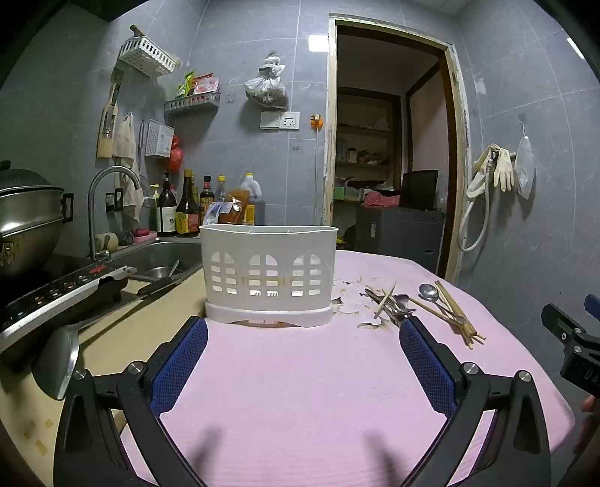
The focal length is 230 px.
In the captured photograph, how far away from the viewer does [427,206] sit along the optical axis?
1.415m

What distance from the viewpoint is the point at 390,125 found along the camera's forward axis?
1.994 m

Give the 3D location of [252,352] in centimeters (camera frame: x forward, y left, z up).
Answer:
(23.6, 5.5, -11.2)

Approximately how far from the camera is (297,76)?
83.7cm

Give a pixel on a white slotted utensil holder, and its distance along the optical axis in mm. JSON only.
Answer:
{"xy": [267, 273], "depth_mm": 284}

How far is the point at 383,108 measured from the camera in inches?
78.06

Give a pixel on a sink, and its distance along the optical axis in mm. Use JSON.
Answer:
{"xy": [164, 258], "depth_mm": 754}

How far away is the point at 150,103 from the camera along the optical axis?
665 mm

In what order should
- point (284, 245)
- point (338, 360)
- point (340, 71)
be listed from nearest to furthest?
1. point (338, 360)
2. point (284, 245)
3. point (340, 71)

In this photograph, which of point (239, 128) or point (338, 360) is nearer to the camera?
point (338, 360)

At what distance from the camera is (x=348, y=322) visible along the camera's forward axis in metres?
0.311

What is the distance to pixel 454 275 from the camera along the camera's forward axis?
103.3 centimetres

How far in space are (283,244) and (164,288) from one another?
23.4 cm

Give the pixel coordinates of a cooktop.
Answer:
(56, 292)

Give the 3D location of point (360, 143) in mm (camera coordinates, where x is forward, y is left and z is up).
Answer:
(2122, -611, 1120)

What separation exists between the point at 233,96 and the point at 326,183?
2.032 feet

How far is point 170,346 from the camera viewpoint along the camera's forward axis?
0.077 m

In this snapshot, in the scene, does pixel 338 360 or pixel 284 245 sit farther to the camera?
pixel 284 245

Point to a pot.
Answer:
[26,221]

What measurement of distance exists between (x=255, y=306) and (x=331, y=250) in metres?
0.125

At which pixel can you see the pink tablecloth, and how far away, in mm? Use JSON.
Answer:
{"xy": [300, 374], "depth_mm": 205}

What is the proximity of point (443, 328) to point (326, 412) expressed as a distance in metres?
0.233
